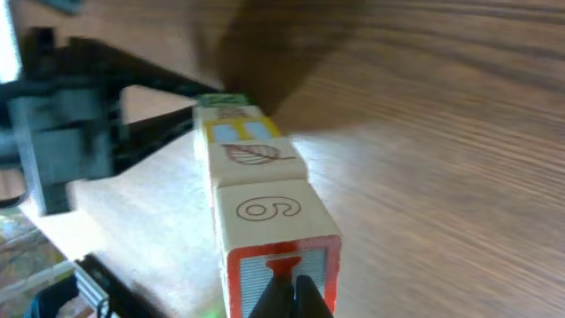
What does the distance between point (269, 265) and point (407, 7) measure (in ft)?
0.405

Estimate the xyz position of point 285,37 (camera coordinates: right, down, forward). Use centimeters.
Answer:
(0.2, -6.5, 19.7)

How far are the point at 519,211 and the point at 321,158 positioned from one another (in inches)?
3.77

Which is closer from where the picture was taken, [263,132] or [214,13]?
[263,132]

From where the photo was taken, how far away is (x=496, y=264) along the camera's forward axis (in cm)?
15.8

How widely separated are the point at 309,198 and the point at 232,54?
0.150 m

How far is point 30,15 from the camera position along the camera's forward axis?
1.340 ft

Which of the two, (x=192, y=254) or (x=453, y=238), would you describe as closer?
(x=453, y=238)

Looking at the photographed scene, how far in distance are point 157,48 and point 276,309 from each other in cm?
24.7

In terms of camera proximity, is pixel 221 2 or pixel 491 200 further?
pixel 221 2

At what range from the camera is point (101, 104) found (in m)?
0.182

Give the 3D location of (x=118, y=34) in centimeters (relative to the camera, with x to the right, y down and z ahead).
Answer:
(-13.4, -10.1, 30.3)

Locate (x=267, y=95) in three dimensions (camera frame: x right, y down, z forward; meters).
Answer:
(-0.009, -0.037, 0.218)

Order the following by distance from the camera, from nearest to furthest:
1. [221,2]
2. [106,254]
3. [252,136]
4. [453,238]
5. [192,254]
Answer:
1. [252,136]
2. [453,238]
3. [221,2]
4. [192,254]
5. [106,254]

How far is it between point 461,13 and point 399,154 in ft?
0.214

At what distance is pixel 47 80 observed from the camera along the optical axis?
15.2 centimetres

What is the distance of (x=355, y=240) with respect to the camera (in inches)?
8.07

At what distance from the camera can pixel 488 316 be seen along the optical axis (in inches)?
6.58

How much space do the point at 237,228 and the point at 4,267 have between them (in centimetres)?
232.4

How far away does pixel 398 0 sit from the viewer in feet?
0.507

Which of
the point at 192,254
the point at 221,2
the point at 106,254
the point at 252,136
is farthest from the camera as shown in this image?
the point at 106,254

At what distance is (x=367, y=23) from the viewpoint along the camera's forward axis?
0.166m

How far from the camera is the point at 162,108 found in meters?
0.293
